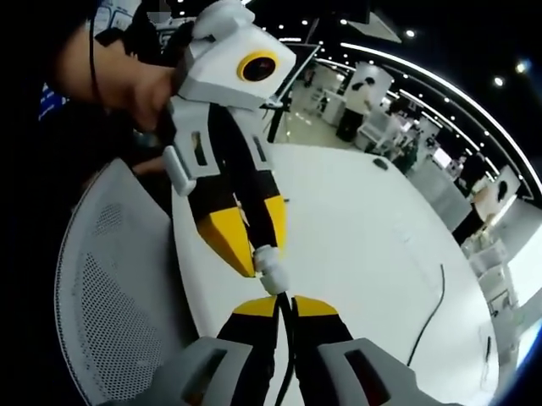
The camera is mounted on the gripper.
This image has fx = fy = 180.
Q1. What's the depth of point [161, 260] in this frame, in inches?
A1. Around 9.3 in.

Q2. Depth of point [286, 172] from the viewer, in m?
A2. Around 0.508 m.

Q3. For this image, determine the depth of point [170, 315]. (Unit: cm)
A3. Around 19.0 cm.

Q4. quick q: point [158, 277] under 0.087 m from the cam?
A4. Nope.

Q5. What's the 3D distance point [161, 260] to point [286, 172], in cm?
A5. Around 39.3 cm.

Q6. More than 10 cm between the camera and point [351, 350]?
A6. Nope.

